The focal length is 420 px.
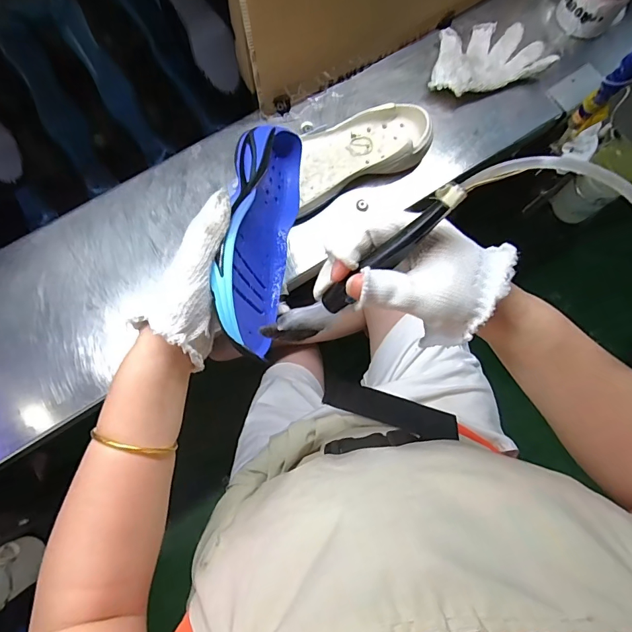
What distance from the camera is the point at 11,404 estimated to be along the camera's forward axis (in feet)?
1.69

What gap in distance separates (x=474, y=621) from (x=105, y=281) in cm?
52.6

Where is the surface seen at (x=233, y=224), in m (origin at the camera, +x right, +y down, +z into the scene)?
(-0.064, -0.071, 0.325)

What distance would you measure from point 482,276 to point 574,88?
543 mm

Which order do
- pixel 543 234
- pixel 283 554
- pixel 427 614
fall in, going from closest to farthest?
pixel 427 614, pixel 283 554, pixel 543 234

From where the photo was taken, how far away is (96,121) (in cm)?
73.5

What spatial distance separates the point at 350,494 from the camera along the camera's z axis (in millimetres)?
246

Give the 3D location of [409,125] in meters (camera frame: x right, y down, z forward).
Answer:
(0.125, -0.256, 0.562)

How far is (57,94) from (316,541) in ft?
2.44

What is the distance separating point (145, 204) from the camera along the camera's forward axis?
0.56 m

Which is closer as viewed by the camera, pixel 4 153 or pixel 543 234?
pixel 4 153

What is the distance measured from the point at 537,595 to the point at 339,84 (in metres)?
0.63

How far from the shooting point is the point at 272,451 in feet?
1.47

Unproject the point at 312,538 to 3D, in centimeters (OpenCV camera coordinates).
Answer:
(-0.2, 11.9, 22.3)

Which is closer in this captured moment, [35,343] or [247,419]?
[35,343]

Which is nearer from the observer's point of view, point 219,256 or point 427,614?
point 427,614

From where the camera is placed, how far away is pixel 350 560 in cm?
19.9

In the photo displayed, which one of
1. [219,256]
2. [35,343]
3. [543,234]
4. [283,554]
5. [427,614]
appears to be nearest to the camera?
[427,614]

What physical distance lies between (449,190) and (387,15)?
471 millimetres

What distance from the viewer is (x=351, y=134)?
0.57 m

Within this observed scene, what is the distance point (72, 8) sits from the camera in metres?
0.67

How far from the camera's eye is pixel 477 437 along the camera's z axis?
0.49 meters

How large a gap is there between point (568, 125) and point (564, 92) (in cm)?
4.7
